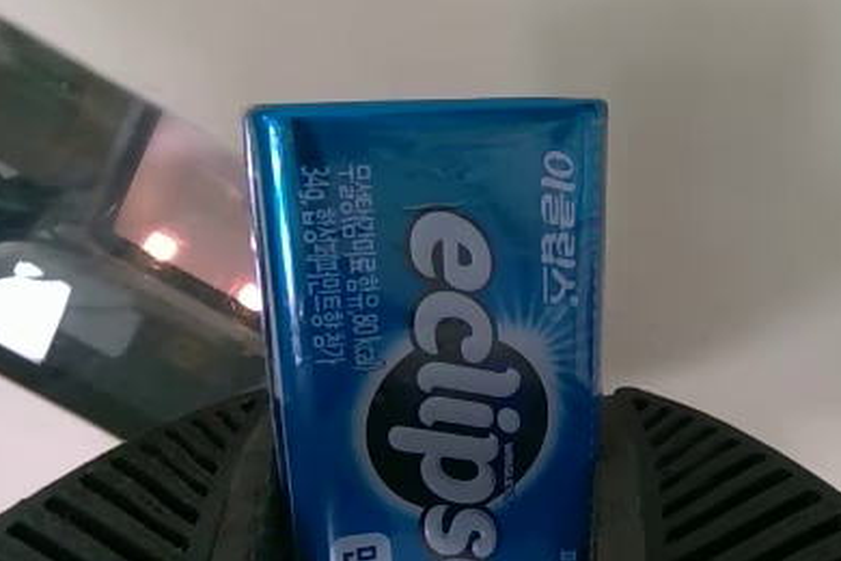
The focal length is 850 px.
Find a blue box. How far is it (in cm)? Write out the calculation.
Position in the image: (432, 229)
Edge pixels: (277, 423), (596, 413)
Size in the image = √((596 − 277)² + (423 − 413)²) = 319 px
True size ≈ 3.6 cm
Distance from the camera = focal length × true size ÷ size in the image = 850 × 3.6 ÷ 319 = 9.6 cm
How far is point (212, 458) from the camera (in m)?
0.101
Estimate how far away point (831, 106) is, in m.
0.135
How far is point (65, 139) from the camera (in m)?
0.141
